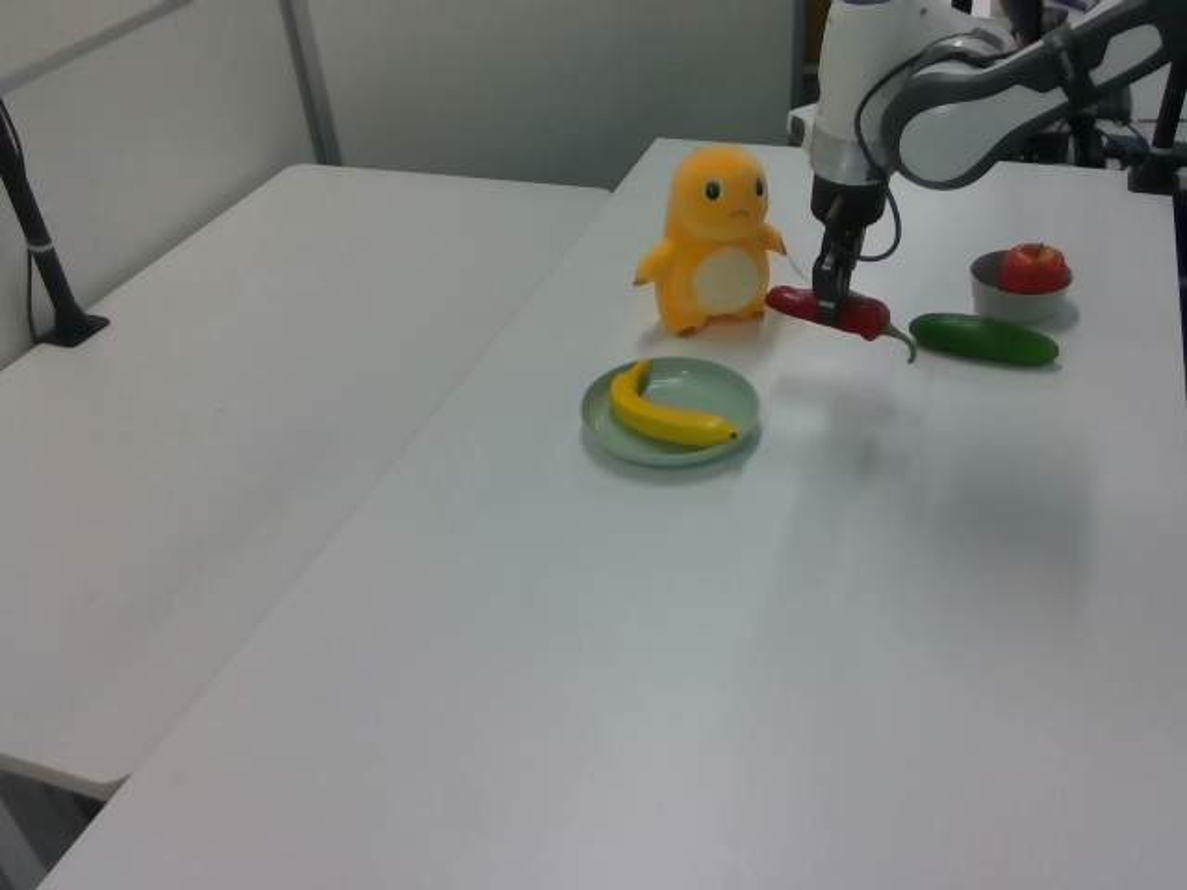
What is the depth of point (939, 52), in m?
0.977
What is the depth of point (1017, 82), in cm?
89.7
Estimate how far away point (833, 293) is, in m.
1.168
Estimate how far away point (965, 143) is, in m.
0.930
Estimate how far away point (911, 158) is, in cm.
95.5
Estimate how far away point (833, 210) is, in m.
1.124
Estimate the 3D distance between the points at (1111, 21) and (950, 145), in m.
0.145
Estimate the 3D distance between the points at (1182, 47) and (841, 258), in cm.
37.6
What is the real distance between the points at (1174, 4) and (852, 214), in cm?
34.6
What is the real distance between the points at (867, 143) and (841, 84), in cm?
6.3
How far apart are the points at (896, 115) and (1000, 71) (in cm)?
8.8
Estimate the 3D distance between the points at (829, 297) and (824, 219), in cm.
8.6
